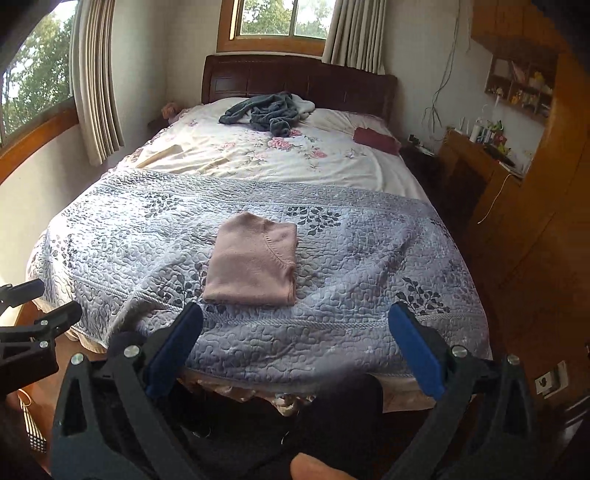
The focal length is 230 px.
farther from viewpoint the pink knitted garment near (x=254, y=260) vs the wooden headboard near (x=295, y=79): The wooden headboard.
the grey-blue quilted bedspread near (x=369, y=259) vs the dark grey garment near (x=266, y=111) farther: The dark grey garment.
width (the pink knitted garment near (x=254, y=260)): 21.7 cm.
